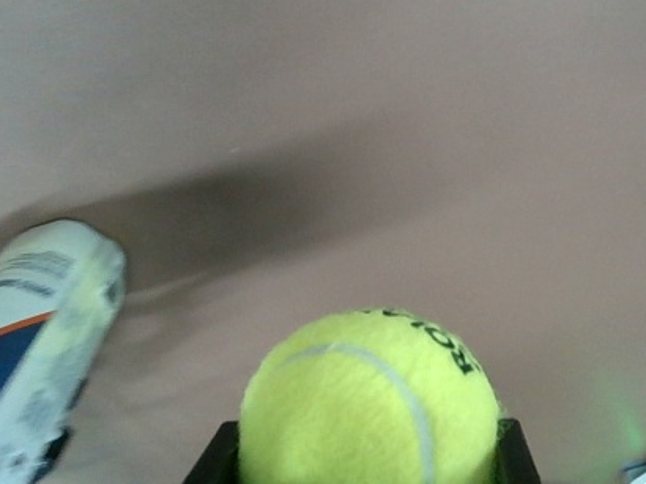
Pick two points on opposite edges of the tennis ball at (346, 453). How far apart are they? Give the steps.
Real span ≈ 5.6 cm
Opposite edges: (240, 453), (493, 453)
Span in the image = 493 - 240 = 253 px
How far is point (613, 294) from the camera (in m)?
0.46
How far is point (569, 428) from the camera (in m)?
0.55
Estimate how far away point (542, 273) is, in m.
0.44
